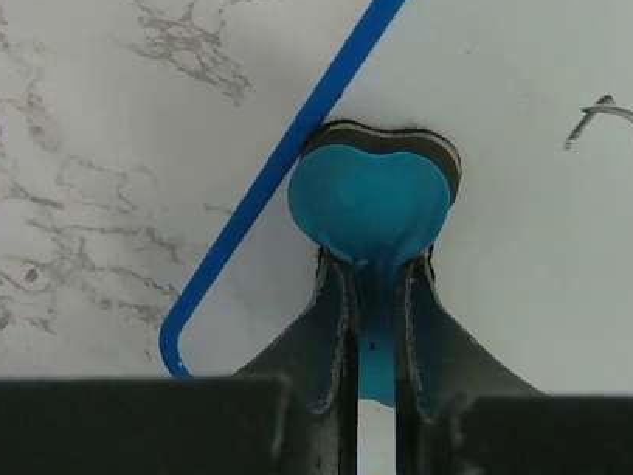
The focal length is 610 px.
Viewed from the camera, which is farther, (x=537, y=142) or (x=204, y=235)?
(x=204, y=235)

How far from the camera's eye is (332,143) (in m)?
0.13

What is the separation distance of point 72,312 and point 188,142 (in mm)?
75

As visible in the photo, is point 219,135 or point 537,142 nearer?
point 537,142

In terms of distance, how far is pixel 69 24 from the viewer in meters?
0.24

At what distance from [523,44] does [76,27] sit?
0.18 meters

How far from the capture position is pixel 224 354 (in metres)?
0.19

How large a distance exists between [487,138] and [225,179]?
128 millimetres

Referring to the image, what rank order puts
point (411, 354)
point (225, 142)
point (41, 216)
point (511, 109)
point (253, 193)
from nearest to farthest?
1. point (411, 354)
2. point (511, 109)
3. point (253, 193)
4. point (41, 216)
5. point (225, 142)

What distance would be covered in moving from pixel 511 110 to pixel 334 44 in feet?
0.48

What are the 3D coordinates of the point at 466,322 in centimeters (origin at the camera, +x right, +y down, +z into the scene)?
(4.1, 2.3, 16.6)

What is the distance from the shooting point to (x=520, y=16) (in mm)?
130

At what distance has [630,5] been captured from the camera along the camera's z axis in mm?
128

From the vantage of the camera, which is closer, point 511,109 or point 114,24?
point 511,109

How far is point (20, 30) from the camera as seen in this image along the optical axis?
0.24m

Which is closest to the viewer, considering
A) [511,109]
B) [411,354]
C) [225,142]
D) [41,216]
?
[411,354]

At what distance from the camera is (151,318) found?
22.7 cm

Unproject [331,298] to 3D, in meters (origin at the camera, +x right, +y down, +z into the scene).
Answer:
(0.003, 0.012, 0.121)

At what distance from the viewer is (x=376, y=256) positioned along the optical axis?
5.18 inches

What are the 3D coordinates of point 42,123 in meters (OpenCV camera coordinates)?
(-0.100, -0.042, 0.234)

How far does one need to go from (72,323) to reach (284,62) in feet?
0.43

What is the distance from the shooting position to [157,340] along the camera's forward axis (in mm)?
225

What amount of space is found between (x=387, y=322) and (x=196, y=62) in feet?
0.53
